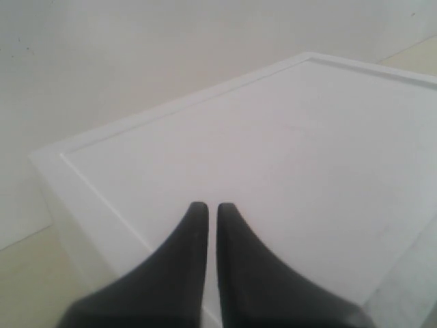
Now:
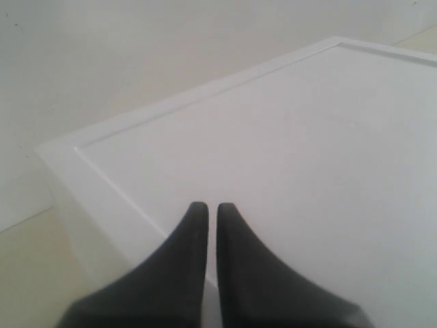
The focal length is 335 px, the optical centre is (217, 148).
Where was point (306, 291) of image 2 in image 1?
on the gripper
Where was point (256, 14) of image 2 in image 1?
[255, 32]
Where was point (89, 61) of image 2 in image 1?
[96, 80]
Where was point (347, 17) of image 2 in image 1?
[344, 31]
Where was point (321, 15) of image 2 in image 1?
[319, 30]
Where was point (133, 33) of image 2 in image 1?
[137, 54]
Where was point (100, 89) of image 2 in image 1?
[105, 106]
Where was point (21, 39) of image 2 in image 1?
[32, 62]
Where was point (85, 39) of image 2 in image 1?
[92, 60]
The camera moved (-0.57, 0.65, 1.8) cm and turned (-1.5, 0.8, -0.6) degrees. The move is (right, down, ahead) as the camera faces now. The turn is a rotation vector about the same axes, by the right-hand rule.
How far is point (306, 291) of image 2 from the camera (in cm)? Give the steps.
Same point in image 1: it moves with the camera, so can't triangulate
Estimated depth ≈ 6.2 cm
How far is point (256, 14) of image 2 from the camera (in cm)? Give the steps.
Same point in image 1: (255, 32)
Lens distortion: small
Without the rotation = (255, 32) rotated by (1.5, -0.8, 0.6) degrees = (252, 23)
Disparity in y = 23 − 14 = 9 px, too small to triangulate
Estimated depth ≈ 58.5 cm
